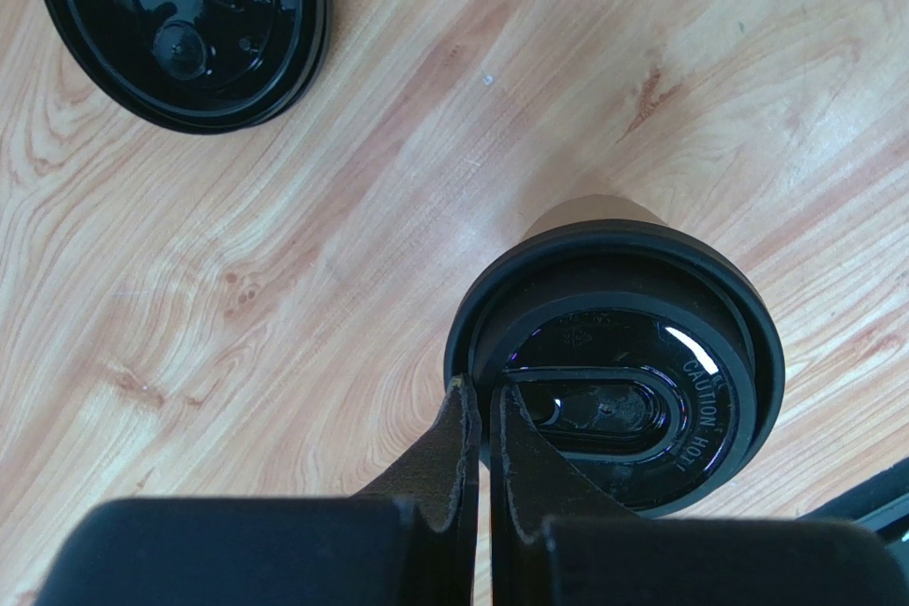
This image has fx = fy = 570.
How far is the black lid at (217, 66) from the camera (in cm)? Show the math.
Actual span ≈ 7.9 cm
Edge pixels: (82, 66), (319, 66)
Span in pixels = 319 - 82 = 237 px
Distance from the camera = focal length · actual span / span in pixels = 570 · 7.9 / 237 = 19.0 cm
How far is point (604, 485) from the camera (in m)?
0.16
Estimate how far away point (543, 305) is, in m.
0.13
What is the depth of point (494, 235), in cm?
23.9
